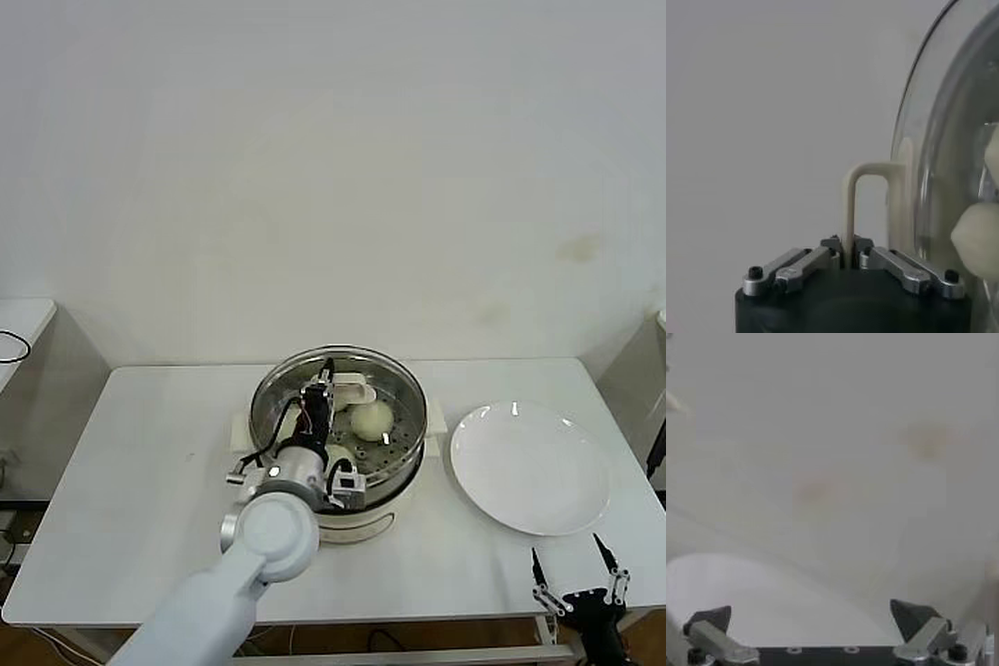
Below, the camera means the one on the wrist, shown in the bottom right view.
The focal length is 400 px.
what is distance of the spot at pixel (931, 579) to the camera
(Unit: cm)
79.9 cm
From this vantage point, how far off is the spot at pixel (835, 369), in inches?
28.8 in
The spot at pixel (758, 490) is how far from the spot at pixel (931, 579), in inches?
15.0 in
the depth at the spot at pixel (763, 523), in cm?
74.8 cm
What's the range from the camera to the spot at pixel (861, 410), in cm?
74.5 cm
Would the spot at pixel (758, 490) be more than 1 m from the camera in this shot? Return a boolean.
false
